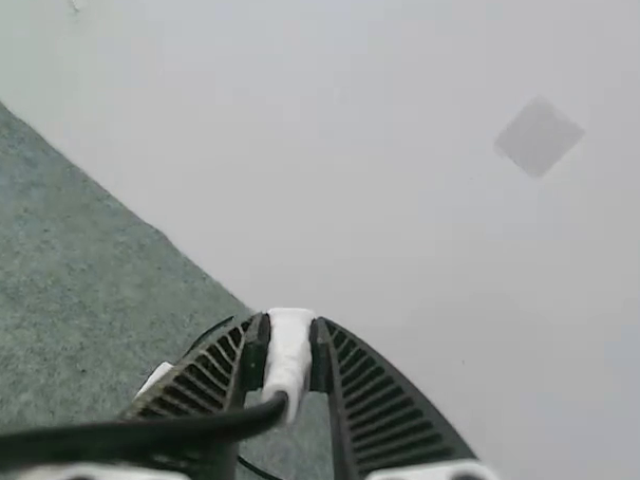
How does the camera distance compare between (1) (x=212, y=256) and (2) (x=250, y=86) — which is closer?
(2) (x=250, y=86)

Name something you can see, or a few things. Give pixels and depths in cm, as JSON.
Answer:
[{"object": "white two-prong plug", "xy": [288, 356], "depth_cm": 11.6}]

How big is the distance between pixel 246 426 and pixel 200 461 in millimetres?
12

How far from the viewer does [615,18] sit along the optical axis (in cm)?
41.1

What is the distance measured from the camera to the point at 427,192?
1.642 feet

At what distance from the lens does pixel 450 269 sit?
0.510 m

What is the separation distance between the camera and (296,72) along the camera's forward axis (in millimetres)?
520

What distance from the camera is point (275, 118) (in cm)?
54.1

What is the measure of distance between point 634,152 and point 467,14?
0.200 m

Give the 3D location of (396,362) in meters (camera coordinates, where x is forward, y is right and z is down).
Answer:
(0.558, 0.090, 0.143)

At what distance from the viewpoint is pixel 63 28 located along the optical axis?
613mm

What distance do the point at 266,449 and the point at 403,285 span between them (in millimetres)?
221

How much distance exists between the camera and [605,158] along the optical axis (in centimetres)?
43.8

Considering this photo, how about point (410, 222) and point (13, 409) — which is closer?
point (13, 409)

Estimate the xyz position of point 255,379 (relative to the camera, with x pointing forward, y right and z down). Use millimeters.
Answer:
(113, -15, 33)

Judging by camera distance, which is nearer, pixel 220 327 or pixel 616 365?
pixel 616 365

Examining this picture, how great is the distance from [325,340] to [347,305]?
451mm

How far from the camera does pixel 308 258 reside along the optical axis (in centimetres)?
56.8
